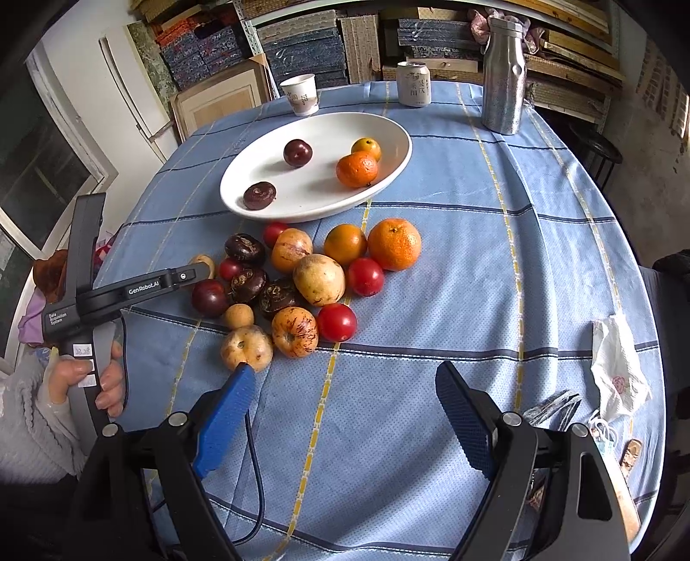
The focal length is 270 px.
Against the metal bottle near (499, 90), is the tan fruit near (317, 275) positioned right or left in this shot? Left
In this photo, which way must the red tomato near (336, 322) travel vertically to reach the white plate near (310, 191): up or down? Up
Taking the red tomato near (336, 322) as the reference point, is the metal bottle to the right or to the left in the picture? Right
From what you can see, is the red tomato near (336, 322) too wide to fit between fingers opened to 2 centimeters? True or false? True
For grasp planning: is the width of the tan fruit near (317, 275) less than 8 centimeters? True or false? True
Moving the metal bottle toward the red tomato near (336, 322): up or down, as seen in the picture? Down
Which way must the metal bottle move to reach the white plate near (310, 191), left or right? Left
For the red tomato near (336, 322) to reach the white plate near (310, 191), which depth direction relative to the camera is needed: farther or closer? Farther
